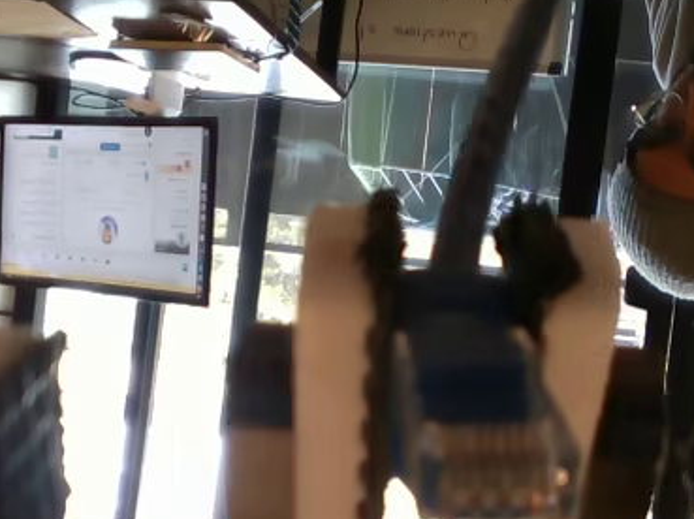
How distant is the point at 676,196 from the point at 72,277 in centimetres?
133.0

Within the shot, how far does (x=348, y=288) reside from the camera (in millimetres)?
117

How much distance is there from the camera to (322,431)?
0.402 feet

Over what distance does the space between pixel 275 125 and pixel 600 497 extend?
8.316 ft

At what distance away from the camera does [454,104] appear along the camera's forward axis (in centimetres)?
268.7

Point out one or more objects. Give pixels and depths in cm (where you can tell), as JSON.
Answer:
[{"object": "plug", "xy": [480, 408]}, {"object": "monitor", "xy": [110, 209], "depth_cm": 213.3}]

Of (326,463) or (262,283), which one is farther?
(262,283)

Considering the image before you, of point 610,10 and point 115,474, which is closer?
point 610,10

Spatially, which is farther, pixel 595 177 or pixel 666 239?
pixel 595 177

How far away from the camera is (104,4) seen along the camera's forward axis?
1752 mm

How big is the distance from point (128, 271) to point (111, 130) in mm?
266

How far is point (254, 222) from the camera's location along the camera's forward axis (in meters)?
2.580

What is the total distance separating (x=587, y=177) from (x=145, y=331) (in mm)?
1080

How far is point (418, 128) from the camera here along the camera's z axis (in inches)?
107.20

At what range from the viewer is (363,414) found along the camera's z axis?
12.2 centimetres

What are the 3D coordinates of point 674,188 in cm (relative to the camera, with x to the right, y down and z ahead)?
(32.5, -7.0, 113.3)

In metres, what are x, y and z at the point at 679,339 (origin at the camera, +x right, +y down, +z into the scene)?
(0.667, 0.159, 2.262)

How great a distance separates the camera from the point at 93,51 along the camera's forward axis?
2034 millimetres
